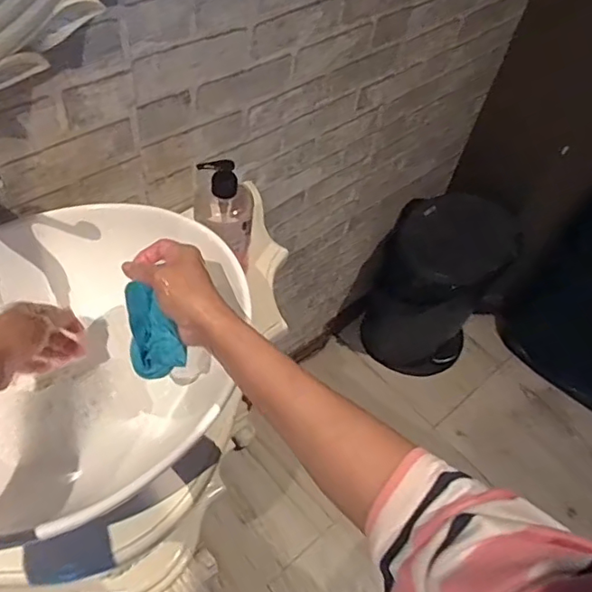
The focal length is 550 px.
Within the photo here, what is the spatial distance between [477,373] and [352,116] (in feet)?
3.004

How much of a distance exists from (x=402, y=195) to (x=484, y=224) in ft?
0.669

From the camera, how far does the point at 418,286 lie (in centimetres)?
131.7

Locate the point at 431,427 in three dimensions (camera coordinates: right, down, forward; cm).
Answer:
(36.2, 35.3, 151.1)

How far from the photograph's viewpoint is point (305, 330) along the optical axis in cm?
147.3

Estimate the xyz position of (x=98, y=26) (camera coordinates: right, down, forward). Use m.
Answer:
(-0.194, -0.266, 0.525)

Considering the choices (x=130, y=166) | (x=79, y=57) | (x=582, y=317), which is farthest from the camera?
(x=582, y=317)

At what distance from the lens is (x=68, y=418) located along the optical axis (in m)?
0.558

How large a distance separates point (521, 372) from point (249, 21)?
4.166 feet

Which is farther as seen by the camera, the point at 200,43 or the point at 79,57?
the point at 200,43

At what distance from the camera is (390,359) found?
5.176ft

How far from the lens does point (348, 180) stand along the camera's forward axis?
109.2 centimetres

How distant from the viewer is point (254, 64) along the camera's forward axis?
0.696 meters

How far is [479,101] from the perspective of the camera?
134.4 centimetres

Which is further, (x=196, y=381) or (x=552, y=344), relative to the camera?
(x=552, y=344)

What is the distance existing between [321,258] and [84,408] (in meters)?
0.767

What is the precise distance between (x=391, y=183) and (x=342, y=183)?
0.782 ft

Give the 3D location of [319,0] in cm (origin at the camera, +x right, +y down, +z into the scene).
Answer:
(3.0, -38.6, 70.9)

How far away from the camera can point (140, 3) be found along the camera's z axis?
0.538 m

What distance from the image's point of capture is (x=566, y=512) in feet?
4.554

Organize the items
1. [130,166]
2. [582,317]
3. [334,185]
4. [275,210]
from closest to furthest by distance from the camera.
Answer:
[130,166]
[275,210]
[334,185]
[582,317]

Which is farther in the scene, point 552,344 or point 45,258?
point 552,344

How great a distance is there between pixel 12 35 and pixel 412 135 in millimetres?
899
